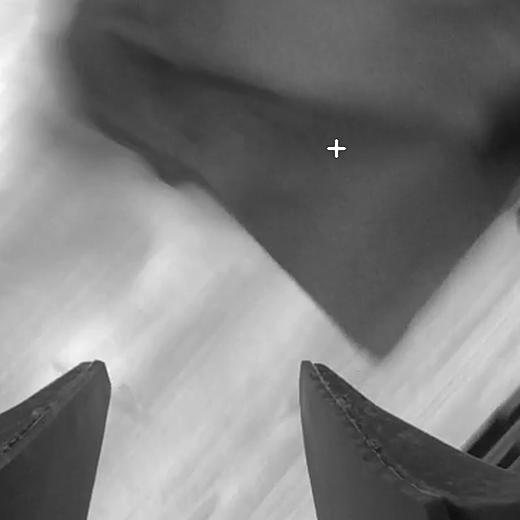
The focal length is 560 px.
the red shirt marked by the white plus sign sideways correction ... 55 mm to the right.
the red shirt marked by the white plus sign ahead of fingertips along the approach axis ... 124 mm.
